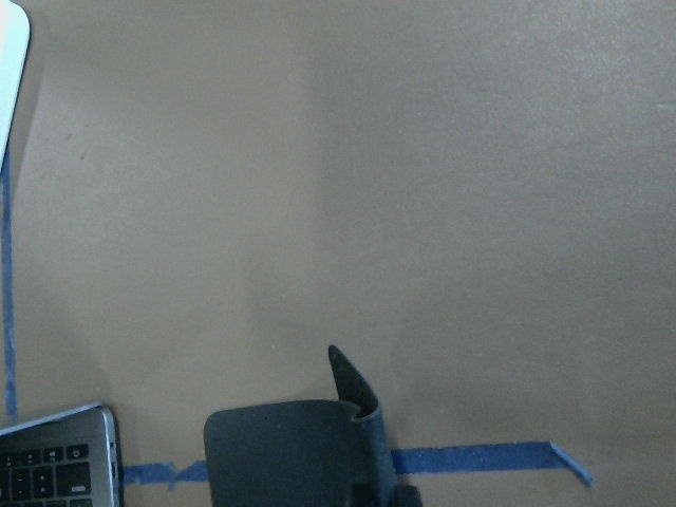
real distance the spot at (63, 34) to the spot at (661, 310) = 37 centimetres
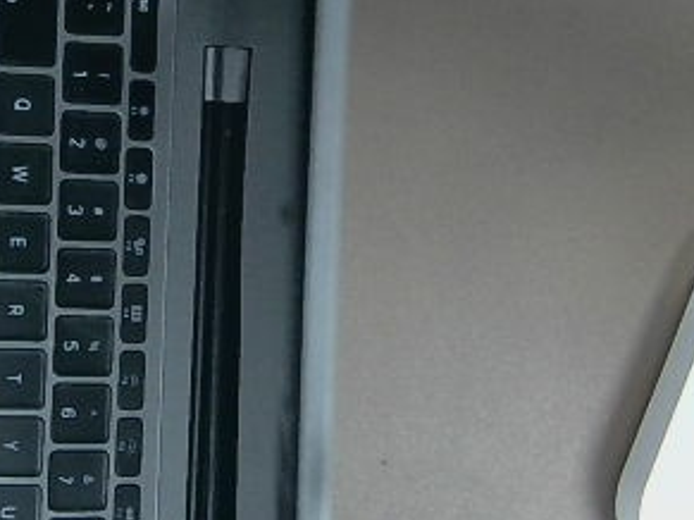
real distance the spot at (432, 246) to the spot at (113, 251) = 10 centimetres
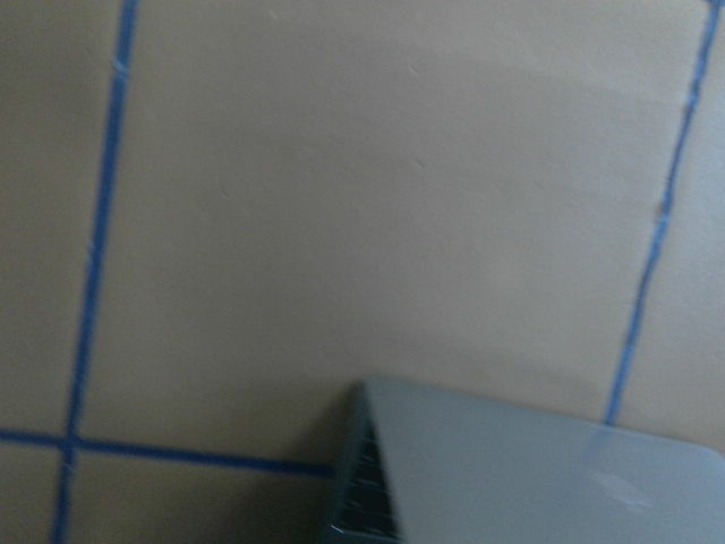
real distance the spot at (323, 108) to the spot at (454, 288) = 16 centimetres
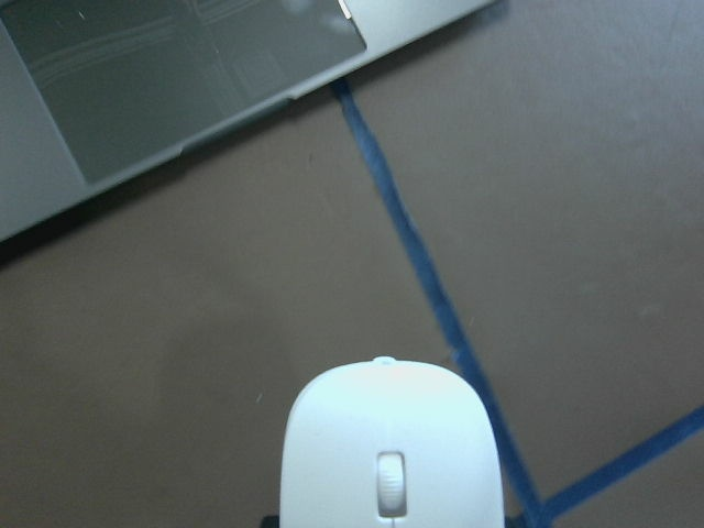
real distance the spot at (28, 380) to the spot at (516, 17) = 28 centimetres
